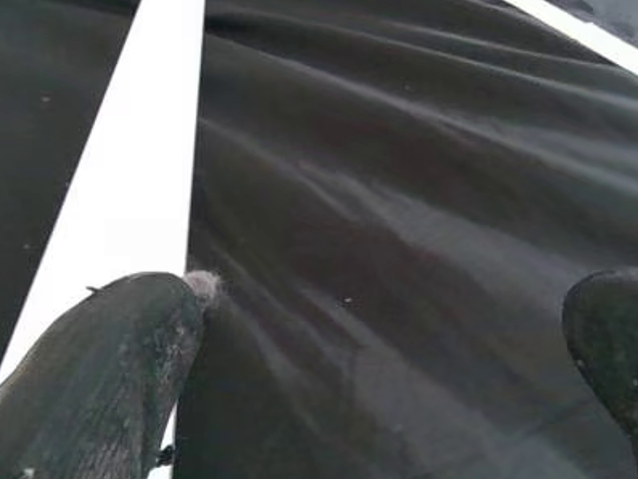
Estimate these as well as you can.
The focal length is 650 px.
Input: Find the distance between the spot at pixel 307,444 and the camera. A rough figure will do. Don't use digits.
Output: One hundred thirty-nine millimetres
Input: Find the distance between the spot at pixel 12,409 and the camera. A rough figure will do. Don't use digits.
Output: Sixty-two millimetres
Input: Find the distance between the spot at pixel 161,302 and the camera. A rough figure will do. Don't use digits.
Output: Eighty-seven millimetres
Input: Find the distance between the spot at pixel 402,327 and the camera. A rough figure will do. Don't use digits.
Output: One hundred sixty-five millimetres
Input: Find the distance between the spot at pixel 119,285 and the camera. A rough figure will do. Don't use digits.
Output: Eighty-eight millimetres
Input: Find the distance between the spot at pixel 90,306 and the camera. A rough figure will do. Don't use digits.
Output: Eighty-one millimetres
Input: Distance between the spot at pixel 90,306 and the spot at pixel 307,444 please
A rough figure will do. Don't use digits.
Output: Seventy-three millimetres
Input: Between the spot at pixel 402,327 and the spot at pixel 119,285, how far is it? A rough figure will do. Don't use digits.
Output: Ninety-two millimetres
